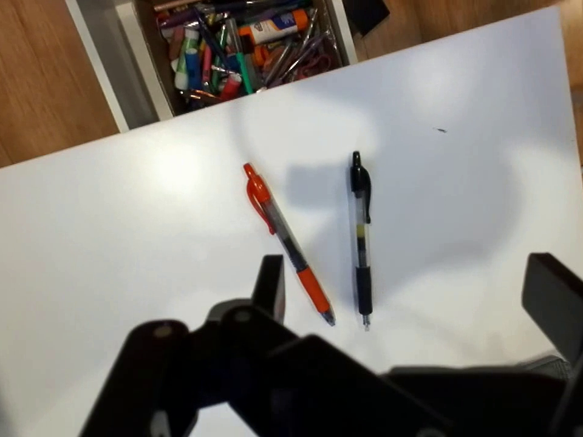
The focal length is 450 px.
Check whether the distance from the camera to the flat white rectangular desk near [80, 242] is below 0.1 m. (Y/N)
N
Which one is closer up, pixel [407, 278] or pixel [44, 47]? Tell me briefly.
Closer: pixel [407, 278]
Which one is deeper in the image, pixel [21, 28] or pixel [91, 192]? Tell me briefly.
Pixel [21, 28], I'd say.
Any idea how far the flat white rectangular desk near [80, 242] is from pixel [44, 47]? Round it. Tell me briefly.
Around 0.82 m, point to point.
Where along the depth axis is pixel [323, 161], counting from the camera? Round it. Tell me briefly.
0.32 m or so.
